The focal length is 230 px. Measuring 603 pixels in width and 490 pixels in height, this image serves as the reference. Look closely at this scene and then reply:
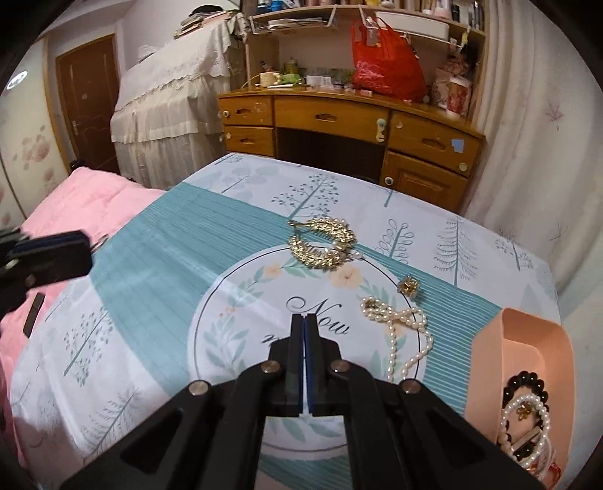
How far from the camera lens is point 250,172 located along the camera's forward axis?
0.377 meters

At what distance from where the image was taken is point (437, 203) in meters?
0.782

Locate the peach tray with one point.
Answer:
(528, 339)

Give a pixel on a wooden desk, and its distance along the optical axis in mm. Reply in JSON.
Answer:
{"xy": [332, 120], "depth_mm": 778}

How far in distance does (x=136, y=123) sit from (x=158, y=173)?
1.529 feet

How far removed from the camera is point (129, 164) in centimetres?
150.4

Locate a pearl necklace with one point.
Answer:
(399,332)

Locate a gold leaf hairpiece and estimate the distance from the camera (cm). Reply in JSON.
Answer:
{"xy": [323, 245], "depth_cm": 25.2}

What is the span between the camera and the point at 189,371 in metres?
0.158

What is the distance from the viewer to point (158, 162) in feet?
4.170

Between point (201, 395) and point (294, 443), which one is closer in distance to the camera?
point (201, 395)

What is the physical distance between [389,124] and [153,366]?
0.895m

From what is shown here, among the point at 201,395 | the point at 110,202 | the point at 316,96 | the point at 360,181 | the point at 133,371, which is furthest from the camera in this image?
the point at 316,96

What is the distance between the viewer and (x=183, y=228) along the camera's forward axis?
278 mm

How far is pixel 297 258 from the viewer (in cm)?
23.7

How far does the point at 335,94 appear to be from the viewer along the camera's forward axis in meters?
0.696

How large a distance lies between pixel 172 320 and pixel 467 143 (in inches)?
35.73

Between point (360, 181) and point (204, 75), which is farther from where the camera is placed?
point (204, 75)

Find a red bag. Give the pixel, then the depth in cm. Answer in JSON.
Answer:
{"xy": [381, 68], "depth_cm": 62.9}

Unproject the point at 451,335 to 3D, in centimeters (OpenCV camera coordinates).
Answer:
(13.7, 7.0, 17.3)

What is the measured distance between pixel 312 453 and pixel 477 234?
0.337 meters

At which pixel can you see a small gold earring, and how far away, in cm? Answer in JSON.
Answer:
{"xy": [408, 286], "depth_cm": 19.7}

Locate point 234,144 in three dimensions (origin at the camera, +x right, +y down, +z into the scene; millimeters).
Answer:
(-364, -607, 1081)
